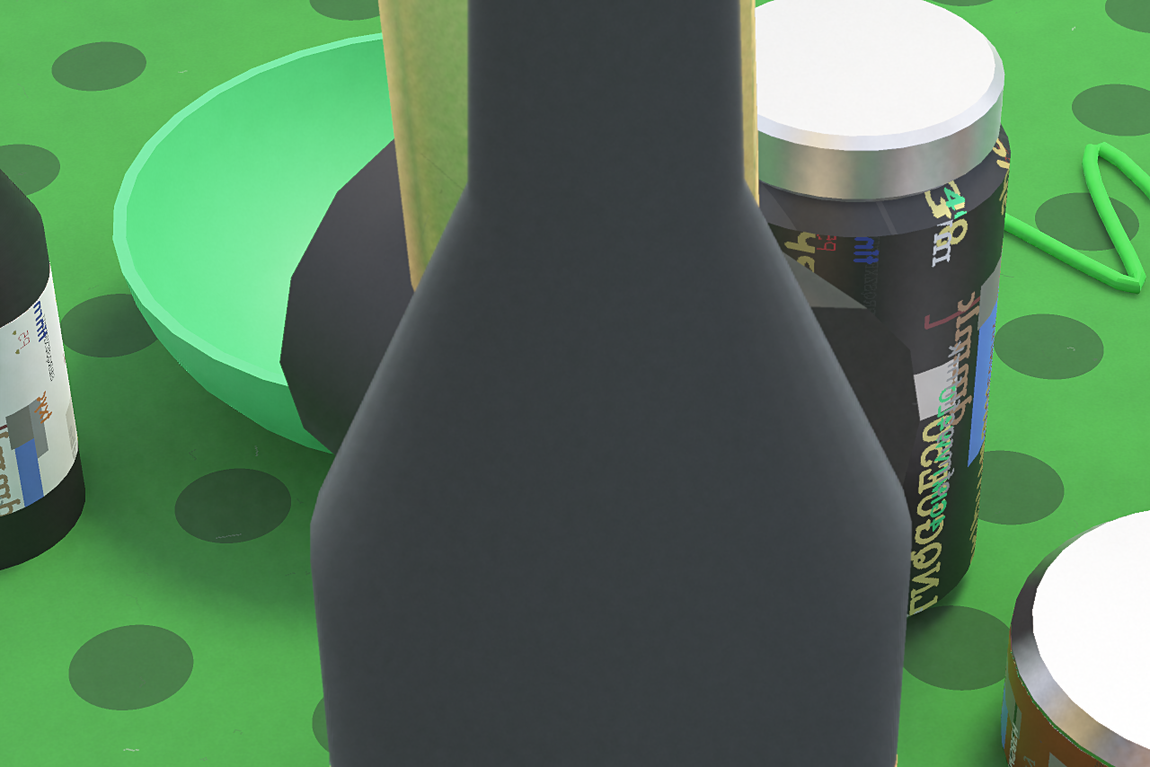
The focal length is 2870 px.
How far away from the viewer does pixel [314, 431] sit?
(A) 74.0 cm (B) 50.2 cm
B
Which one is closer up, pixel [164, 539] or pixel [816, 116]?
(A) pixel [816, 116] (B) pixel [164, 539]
A
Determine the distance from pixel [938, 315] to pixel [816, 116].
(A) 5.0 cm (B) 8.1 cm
A
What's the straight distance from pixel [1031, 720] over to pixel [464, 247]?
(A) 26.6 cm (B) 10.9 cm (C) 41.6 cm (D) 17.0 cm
A
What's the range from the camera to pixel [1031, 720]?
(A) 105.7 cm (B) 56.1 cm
B
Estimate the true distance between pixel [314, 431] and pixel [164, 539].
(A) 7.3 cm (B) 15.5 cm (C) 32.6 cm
B
